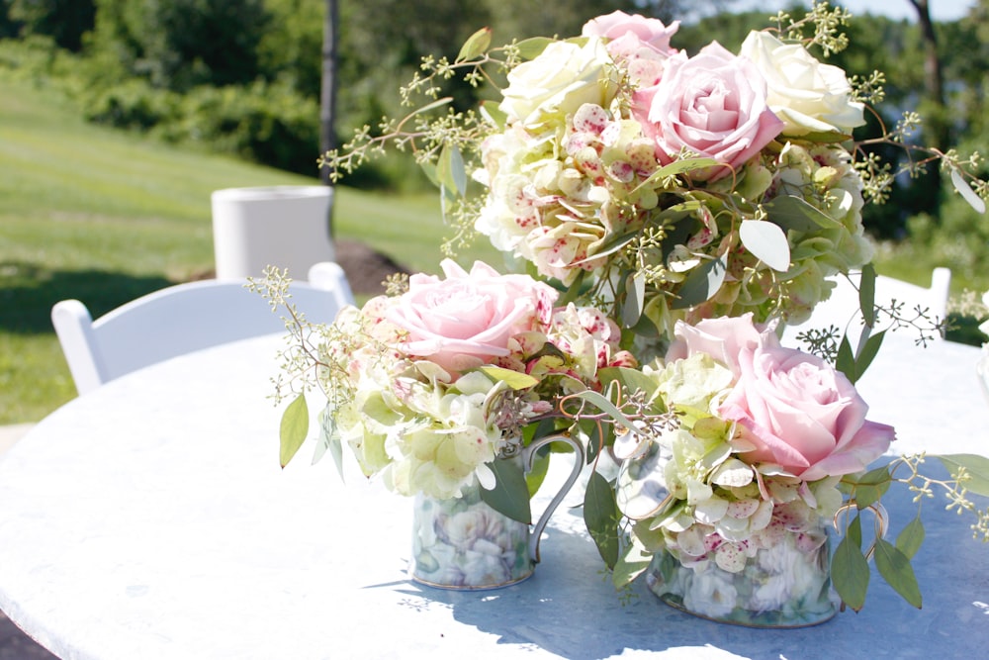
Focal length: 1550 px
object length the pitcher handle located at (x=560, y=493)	8.3 centimetres
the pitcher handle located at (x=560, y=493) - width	3.3 centimetres
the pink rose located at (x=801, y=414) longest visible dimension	9.3 centimetres
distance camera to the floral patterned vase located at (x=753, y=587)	95.6 centimetres
